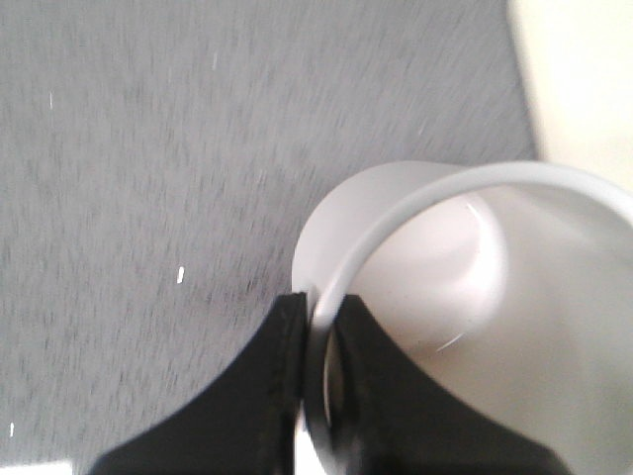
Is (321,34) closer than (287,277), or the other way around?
(287,277)

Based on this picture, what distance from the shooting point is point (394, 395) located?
7.5 centimetres

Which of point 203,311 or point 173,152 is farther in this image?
point 173,152

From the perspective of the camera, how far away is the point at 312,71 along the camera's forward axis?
1.146ft

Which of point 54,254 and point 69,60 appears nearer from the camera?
point 54,254

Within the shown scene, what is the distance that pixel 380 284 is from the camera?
0.665 ft

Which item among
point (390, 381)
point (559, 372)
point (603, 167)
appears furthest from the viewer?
point (603, 167)

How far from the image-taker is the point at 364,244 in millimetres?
104

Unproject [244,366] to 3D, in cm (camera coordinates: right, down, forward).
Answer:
(-1.3, 2.6, 8.4)

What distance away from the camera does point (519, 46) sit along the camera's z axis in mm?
324

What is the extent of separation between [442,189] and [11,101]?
1.314 feet

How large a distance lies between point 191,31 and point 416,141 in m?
0.19

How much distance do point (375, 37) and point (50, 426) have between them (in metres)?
0.35

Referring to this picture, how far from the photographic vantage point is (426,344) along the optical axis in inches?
7.92

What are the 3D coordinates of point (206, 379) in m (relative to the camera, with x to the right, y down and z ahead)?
(-0.072, 0.106, 0.315)

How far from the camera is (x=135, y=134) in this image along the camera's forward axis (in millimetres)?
363

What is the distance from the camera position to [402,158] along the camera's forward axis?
0.33 metres

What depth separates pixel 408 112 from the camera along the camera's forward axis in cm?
33.1

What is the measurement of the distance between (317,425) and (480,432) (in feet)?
0.16

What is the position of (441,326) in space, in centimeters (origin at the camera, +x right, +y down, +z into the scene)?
(5.1, 4.6, 20.2)

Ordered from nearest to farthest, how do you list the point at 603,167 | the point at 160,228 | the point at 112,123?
the point at 603,167, the point at 160,228, the point at 112,123

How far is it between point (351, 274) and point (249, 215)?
236mm

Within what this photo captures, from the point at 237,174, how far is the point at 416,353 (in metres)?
0.19
